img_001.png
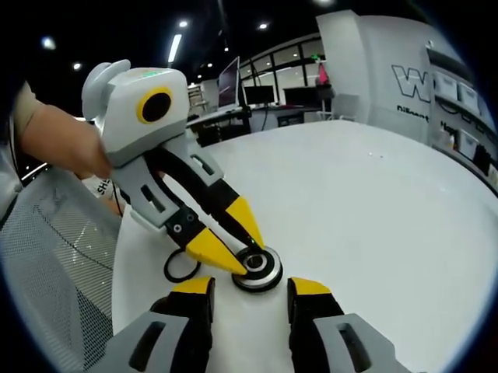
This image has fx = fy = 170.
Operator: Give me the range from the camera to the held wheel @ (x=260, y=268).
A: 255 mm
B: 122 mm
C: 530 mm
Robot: B
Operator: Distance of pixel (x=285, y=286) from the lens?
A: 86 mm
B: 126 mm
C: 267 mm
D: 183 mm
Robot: B
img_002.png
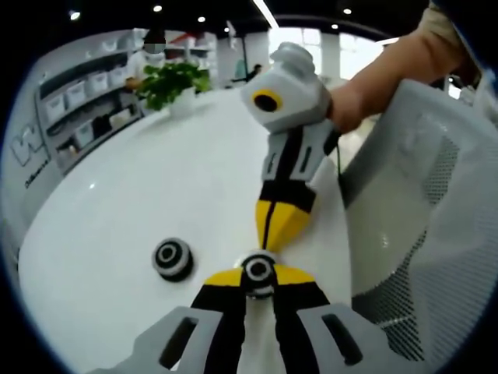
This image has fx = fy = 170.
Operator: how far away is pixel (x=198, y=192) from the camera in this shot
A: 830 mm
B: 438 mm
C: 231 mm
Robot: C
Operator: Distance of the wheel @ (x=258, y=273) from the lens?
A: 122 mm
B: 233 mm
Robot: A
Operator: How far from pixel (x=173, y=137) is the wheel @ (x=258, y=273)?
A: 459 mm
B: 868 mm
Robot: A
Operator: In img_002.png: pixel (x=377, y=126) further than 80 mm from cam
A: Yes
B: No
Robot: A
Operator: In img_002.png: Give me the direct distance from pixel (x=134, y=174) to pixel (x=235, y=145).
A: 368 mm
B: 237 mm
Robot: B
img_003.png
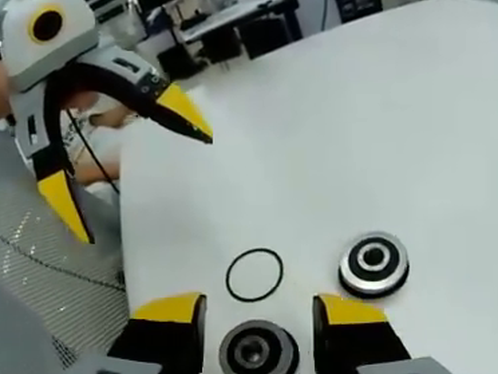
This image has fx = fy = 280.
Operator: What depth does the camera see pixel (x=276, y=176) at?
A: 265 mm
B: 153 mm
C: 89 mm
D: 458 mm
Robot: A
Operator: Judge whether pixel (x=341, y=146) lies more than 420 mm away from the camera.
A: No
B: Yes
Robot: A
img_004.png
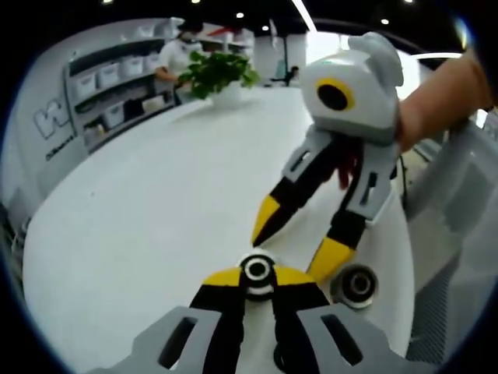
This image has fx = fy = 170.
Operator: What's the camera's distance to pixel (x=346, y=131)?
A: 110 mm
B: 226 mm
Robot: A
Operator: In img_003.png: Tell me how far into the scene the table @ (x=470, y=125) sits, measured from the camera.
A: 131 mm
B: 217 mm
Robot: B
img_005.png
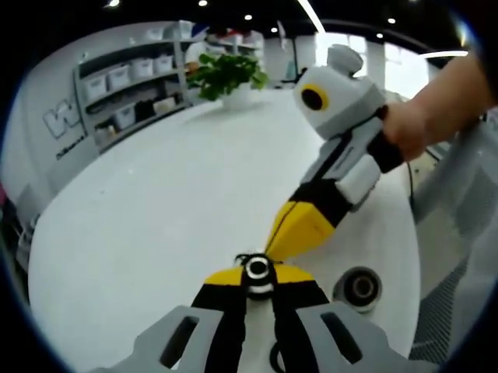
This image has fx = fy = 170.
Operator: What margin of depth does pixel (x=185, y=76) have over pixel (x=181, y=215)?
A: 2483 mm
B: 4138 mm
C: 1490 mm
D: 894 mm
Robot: C
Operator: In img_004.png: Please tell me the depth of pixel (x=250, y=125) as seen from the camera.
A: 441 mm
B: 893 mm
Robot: A
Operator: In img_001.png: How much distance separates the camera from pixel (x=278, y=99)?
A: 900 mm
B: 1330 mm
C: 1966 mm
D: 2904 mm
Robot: D
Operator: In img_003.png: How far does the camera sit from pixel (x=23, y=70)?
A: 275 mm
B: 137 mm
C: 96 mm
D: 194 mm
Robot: B
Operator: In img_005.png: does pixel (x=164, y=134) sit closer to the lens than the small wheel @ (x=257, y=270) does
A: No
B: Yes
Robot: A
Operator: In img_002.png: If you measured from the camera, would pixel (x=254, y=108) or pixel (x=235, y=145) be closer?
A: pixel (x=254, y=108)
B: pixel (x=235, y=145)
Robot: A
